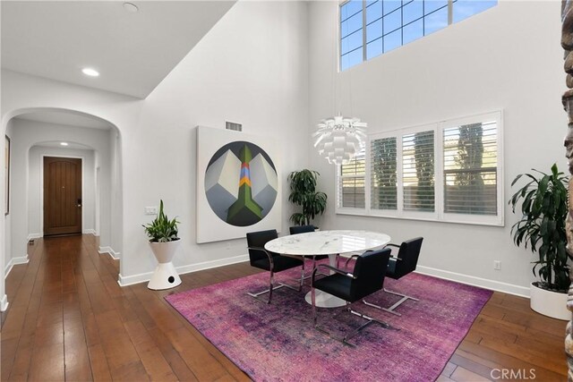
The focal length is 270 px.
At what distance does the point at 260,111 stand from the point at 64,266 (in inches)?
181

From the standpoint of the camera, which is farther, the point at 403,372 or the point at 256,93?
the point at 256,93

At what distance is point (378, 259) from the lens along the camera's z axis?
101 inches

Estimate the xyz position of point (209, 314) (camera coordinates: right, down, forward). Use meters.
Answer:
(-0.84, 1.35, 3.01)

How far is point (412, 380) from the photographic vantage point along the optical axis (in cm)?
197

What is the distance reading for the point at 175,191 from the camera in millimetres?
4469

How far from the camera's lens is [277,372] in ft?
6.76

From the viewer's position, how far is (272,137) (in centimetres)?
570

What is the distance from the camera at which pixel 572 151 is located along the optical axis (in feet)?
3.84

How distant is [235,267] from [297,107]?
3.72 meters

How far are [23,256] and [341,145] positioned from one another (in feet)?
19.9

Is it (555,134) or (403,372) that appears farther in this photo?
(555,134)

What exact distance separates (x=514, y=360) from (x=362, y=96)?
450 centimetres

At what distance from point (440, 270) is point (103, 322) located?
14.8ft

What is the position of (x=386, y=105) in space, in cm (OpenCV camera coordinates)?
(180, -155, 496)

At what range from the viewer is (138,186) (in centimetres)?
410

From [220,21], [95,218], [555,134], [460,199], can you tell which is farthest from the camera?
[95,218]

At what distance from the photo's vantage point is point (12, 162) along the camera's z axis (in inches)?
198

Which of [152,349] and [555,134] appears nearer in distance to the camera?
[152,349]

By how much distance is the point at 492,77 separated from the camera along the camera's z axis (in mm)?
3779

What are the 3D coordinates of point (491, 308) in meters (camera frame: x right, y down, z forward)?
(2.35, 1.34, 3.15)

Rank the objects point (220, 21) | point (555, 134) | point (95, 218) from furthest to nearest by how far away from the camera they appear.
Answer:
point (95, 218)
point (220, 21)
point (555, 134)

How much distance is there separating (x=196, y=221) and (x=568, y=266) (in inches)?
193
